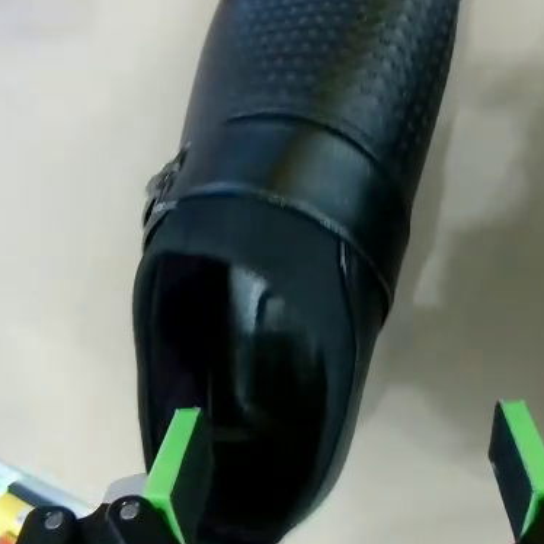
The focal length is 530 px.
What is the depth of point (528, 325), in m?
0.209
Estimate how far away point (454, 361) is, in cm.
21.9
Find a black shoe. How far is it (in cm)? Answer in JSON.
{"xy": [280, 211], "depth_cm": 12.0}
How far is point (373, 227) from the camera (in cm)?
13.5
